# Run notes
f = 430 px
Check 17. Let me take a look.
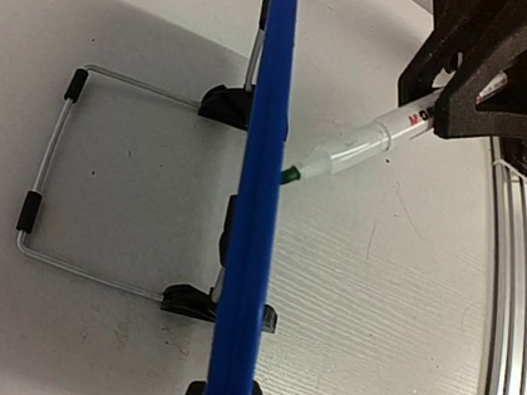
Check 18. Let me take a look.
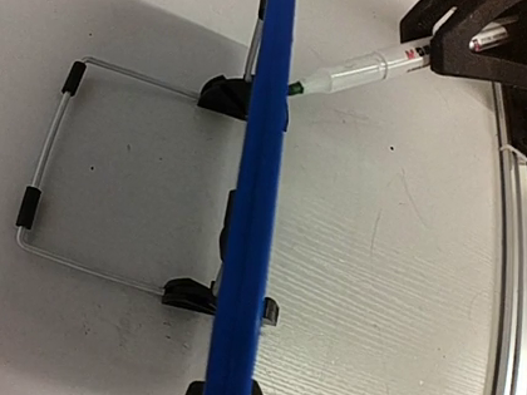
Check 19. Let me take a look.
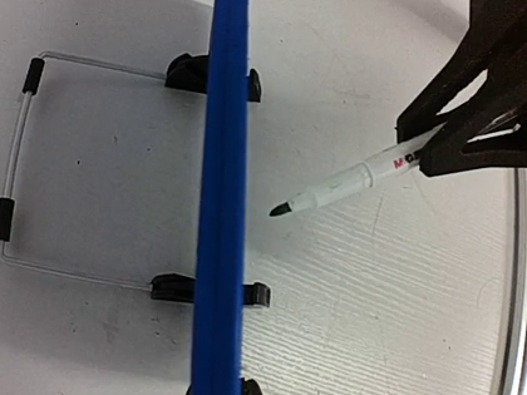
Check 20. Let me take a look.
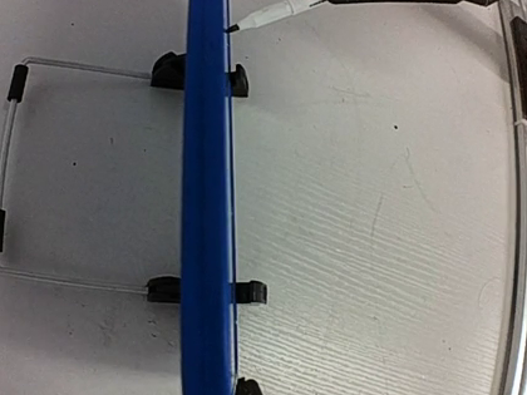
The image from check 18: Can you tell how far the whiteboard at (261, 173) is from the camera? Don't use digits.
Six centimetres.

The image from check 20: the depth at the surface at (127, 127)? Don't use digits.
Twenty-nine centimetres.

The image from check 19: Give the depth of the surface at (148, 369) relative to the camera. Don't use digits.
Twenty-four centimetres.

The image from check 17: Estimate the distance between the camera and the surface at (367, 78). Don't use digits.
Forty-five centimetres.

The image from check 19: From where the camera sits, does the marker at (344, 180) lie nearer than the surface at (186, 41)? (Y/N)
Y.

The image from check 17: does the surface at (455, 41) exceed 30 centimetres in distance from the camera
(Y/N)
N.

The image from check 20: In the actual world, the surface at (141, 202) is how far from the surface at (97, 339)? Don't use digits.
Nine centimetres.

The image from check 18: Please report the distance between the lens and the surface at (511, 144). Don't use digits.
Forty-eight centimetres.

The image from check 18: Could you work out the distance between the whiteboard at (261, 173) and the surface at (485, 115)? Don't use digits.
Fifty-three centimetres.

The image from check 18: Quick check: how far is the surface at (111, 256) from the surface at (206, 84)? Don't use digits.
Sixteen centimetres.

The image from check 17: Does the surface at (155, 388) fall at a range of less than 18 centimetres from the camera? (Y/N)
N.

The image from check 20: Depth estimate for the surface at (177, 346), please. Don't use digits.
Twenty-five centimetres.

